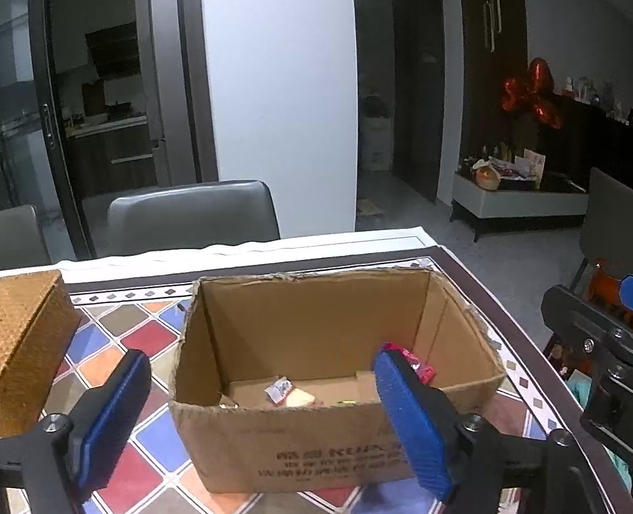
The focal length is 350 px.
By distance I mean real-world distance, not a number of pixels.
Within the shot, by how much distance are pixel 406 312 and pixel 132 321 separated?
0.393 metres

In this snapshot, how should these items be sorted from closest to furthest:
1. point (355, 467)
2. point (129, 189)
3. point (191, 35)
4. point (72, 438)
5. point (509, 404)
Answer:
point (72, 438) < point (355, 467) < point (509, 404) < point (191, 35) < point (129, 189)

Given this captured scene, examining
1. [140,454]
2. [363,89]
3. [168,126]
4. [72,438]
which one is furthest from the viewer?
[363,89]

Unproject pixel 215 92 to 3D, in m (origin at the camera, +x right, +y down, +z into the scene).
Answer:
(-0.368, -0.634, 1.175)

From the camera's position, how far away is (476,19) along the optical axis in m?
1.820

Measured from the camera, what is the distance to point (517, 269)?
2.000 m

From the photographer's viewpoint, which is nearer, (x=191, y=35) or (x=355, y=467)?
(x=355, y=467)

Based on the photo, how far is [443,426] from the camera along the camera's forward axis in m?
0.081

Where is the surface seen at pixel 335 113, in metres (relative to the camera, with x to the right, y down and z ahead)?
(0.091, -0.584, 1.324)

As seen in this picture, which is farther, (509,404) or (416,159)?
(416,159)

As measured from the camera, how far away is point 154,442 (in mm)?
297

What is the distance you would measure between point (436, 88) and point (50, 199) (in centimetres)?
282.9

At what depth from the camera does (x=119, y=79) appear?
278.9 cm

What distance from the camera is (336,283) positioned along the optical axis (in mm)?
320

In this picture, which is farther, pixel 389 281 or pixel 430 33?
pixel 430 33

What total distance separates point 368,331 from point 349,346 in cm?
2.7

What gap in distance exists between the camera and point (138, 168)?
297.3 centimetres

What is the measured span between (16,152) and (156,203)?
4.054 ft

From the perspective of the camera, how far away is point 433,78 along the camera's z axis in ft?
8.250

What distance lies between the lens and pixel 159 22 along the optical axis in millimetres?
1109

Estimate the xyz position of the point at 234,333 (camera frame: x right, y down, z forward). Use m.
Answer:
(-0.082, 0.078, 0.336)

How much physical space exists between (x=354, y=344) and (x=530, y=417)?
246 mm

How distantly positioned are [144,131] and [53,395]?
315.3 centimetres
